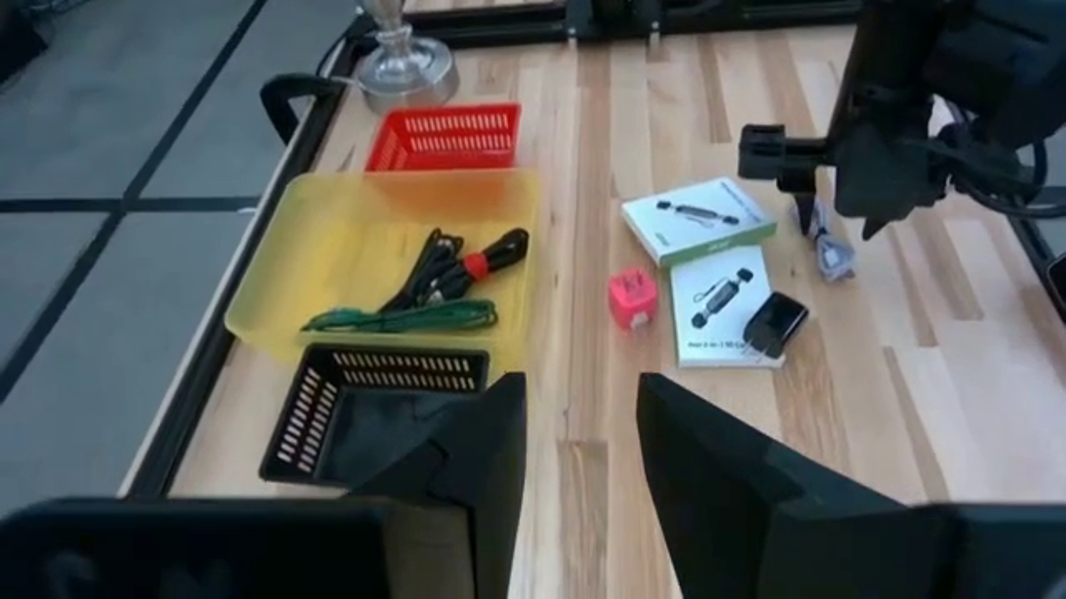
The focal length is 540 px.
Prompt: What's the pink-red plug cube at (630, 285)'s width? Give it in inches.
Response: approximately 1.5 inches

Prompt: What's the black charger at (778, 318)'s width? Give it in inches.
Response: approximately 1.2 inches

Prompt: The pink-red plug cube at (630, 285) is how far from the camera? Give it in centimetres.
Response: approximately 45.1 centimetres

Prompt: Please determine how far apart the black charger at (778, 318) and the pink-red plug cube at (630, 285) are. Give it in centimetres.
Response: approximately 11.7 centimetres

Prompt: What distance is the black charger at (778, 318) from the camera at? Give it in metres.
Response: approximately 0.410 metres

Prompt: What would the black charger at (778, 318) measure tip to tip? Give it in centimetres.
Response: approximately 4.7 centimetres

